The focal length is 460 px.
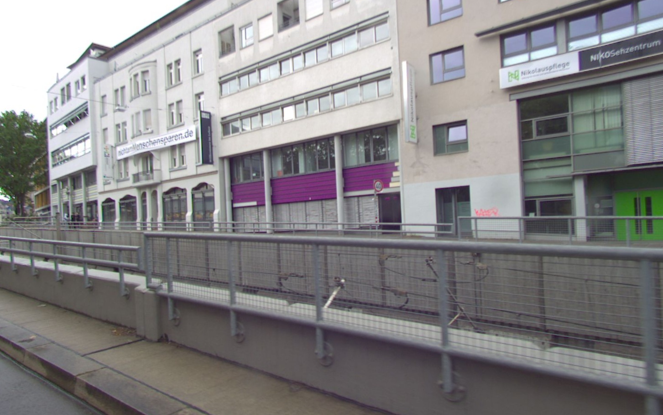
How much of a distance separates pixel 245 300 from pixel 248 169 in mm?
21948

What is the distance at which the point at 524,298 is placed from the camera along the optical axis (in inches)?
402

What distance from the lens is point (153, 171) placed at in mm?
41135

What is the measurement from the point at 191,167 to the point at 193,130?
9.76 feet

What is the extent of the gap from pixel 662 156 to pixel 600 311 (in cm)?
1288

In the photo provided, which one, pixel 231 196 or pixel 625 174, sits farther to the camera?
pixel 231 196

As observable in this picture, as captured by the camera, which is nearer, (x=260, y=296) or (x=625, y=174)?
(x=260, y=296)

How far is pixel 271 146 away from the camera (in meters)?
31.3

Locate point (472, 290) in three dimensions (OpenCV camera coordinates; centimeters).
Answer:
(333, 191, 1091)

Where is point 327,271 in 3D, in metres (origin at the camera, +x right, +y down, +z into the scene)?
(-0.12, 1.88, 13.67)

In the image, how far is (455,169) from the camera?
23.4m

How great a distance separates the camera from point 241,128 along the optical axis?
33.3 m

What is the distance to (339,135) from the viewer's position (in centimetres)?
2837

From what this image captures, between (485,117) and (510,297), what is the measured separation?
1414 centimetres

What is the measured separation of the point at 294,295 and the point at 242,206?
20796 mm

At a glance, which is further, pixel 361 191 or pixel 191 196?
pixel 191 196

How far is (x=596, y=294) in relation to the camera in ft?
30.7

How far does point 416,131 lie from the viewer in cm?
2452

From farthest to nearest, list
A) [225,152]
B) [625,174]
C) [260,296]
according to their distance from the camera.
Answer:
[225,152] → [625,174] → [260,296]

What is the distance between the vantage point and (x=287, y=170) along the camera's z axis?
3862cm

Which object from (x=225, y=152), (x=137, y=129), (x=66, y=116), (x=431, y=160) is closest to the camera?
(x=431, y=160)

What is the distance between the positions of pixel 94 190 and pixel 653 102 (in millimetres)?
50175

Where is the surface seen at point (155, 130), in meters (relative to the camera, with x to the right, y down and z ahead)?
(-15.61, -6.69, 39.83)
